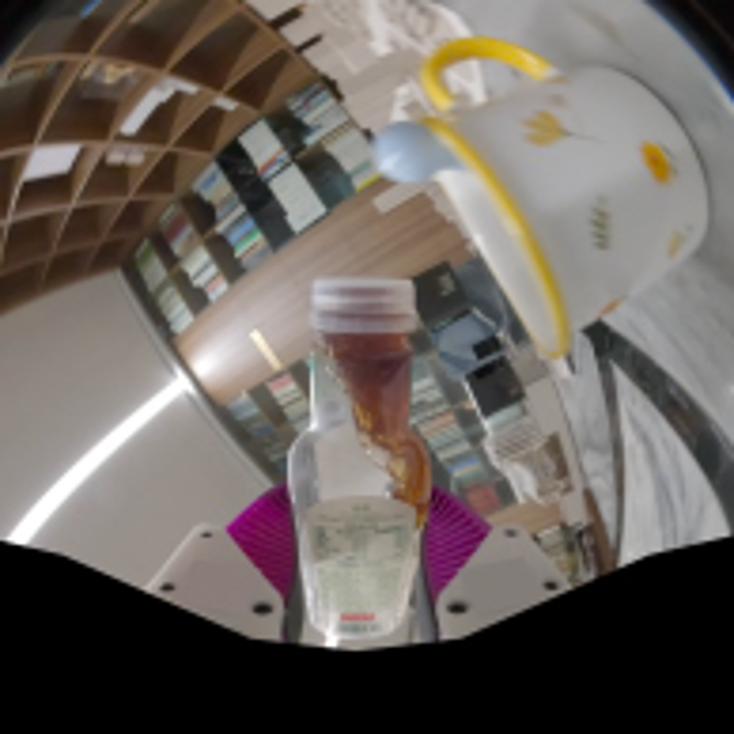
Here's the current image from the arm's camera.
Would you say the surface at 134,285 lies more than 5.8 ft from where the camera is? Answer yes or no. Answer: yes
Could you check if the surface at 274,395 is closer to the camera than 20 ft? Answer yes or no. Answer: yes
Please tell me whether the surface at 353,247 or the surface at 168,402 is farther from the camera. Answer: The surface at 168,402 is the farther one.
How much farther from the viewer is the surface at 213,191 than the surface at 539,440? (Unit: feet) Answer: I'd say 4.1 ft.
